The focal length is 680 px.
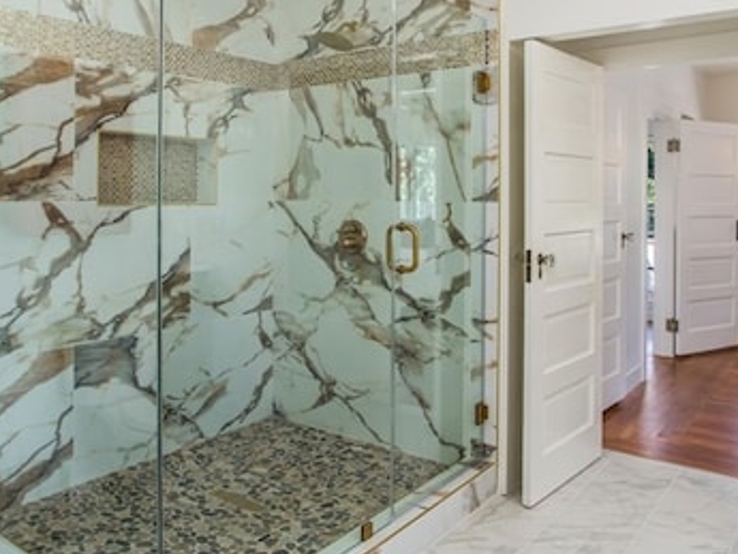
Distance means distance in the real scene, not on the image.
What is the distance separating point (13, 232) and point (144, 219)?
2.03 ft

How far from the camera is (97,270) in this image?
7.49ft

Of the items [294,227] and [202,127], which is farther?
[294,227]

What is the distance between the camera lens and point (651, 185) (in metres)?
6.11

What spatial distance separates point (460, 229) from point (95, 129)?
155 centimetres

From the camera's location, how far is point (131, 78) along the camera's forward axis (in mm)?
2060

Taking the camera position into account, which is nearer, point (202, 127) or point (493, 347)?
point (202, 127)

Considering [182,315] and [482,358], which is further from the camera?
[482,358]

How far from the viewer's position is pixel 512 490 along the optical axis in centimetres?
303

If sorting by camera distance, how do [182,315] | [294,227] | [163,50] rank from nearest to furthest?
[163,50] → [182,315] → [294,227]

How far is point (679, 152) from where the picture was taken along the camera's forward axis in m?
5.38

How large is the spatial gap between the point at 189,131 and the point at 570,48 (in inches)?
75.2

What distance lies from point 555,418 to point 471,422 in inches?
13.8

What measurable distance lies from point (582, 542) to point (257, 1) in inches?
93.5

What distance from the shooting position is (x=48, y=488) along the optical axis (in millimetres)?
2408

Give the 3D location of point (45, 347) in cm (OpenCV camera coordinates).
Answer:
(-116, 25, 240)

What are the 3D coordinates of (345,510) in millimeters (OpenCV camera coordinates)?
(-92, 837, 2557)

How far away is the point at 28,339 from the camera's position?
7.84ft

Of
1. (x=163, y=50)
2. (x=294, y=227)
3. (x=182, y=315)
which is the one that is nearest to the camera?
(x=163, y=50)

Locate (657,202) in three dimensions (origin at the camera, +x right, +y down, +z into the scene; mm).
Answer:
(2276, -610, 5476)

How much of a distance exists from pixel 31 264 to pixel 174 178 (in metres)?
0.63

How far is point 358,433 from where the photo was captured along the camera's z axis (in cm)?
299

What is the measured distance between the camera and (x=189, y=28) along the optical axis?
224 cm
